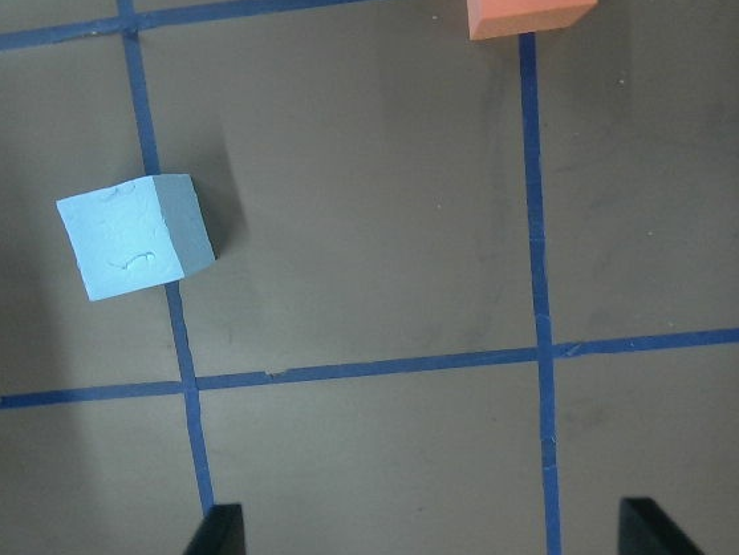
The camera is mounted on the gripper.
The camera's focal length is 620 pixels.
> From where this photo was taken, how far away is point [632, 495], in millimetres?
425
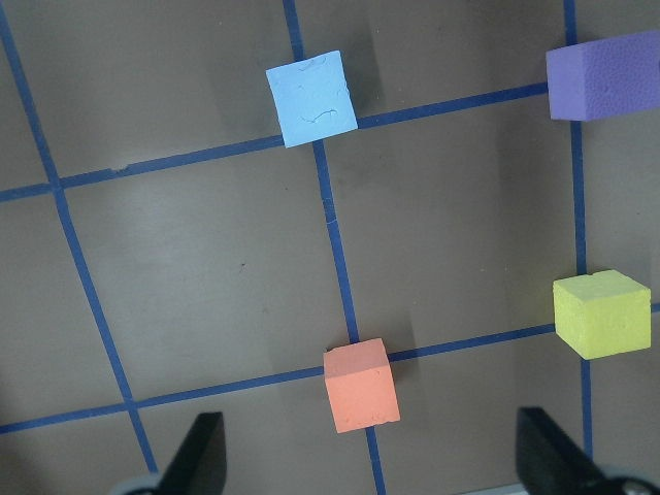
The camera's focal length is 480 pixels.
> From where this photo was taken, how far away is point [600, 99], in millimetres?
376
